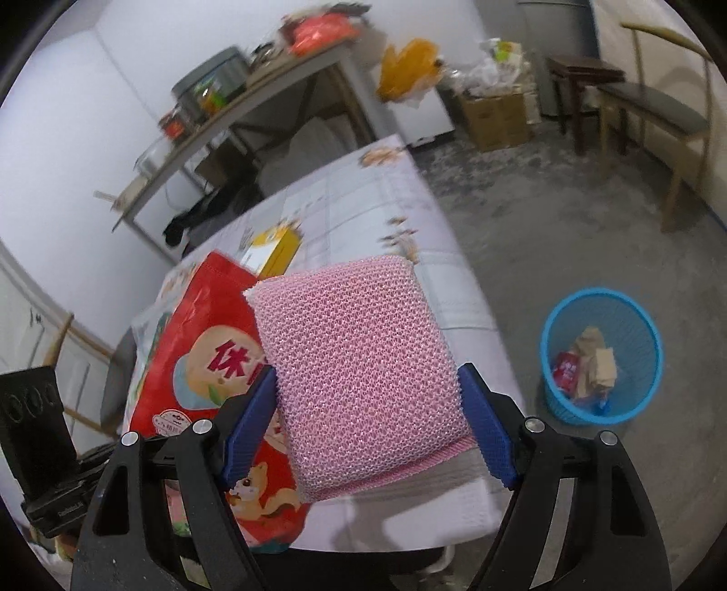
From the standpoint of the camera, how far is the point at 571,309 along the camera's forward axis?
41.3 centimetres

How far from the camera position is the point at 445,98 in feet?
3.843

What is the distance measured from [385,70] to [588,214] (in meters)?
1.262

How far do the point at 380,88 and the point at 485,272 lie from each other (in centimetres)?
121.2

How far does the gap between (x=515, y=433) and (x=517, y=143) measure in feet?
4.611

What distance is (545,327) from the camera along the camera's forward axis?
1.315ft

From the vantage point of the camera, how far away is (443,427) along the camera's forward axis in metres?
0.102

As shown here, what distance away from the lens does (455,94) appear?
105.0cm

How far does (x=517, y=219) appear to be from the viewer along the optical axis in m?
0.811

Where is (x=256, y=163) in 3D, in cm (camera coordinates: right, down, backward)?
(-56.6, -67.8, -119.9)

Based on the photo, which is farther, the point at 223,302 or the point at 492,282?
the point at 492,282

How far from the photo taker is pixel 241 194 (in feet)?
3.487

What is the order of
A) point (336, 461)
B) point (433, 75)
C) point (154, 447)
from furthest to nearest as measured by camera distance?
1. point (433, 75)
2. point (336, 461)
3. point (154, 447)

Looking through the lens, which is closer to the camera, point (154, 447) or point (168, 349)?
point (154, 447)

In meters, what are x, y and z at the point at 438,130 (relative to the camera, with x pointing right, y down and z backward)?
(0.357, -0.882, -1.240)

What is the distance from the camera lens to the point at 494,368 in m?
0.190

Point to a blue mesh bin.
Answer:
(600, 355)

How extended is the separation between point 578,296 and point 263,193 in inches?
45.64
